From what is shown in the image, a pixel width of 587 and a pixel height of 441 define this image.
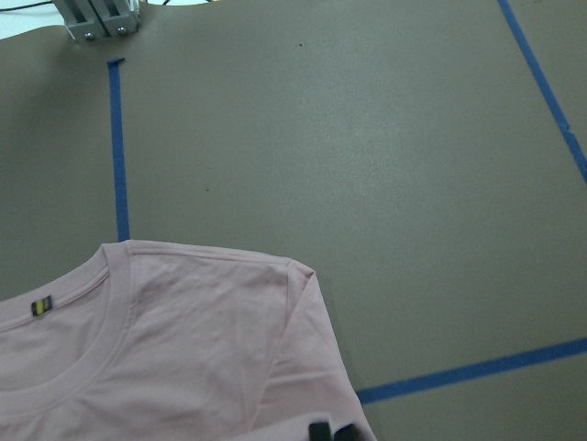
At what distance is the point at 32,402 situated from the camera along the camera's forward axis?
30.5 centimetres

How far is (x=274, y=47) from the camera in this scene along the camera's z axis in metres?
0.418

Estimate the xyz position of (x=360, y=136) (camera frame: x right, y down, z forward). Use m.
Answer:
(0.059, -0.074, 0.381)

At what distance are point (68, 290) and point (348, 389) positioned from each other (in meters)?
0.230

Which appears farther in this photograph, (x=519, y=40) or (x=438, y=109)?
(x=519, y=40)

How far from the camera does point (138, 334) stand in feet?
1.054

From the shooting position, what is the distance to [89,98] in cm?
40.0

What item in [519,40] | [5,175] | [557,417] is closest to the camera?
[557,417]

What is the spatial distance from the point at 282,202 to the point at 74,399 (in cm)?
21.4

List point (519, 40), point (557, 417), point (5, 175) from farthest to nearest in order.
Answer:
point (519, 40)
point (5, 175)
point (557, 417)

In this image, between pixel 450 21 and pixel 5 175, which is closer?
pixel 5 175

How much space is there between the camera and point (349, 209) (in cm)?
35.5

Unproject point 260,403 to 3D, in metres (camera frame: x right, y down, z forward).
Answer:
(-0.025, 0.131, 0.302)

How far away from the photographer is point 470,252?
340mm

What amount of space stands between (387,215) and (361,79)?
139 mm

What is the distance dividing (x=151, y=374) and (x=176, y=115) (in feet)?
0.737

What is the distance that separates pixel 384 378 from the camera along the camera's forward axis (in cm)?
30.7

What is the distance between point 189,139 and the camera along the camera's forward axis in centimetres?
38.2

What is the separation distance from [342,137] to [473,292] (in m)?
0.170

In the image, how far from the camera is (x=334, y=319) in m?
0.324

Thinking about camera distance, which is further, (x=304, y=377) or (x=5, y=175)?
(x=5, y=175)

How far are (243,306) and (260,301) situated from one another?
1.4 centimetres

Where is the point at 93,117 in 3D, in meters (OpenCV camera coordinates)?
(-0.187, -0.094, 0.392)
